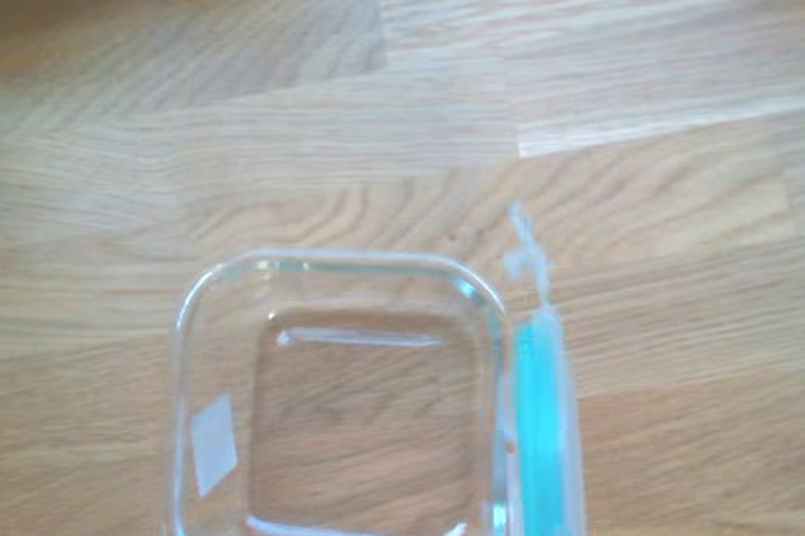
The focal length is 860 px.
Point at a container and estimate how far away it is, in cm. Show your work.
Location: (372, 420)
Endpoints: (174, 409), (575, 409)
Apparent size = 575 - 174 = 401 px
True size ≈ 16.9 cm
Distance from the camera = focal length · true size / apparent size = 860 · 16.9 / 401 = 36.2 cm
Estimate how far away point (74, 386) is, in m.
0.387
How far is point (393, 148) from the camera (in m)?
0.382
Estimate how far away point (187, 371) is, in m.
0.380
